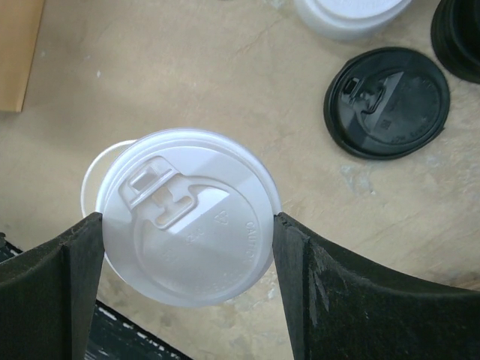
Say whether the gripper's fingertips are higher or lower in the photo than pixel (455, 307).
The gripper's fingertips are higher in the photo.

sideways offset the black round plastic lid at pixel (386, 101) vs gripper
Probably 15.3 centimeters right.

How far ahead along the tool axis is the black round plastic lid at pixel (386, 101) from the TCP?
About 12.7 centimeters, forward only.

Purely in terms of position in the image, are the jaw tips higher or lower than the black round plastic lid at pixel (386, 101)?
In the image, the jaw tips appear lower than the black round plastic lid at pixel (386, 101).

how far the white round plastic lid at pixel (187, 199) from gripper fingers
Around 1.0 centimeters, I'd say.

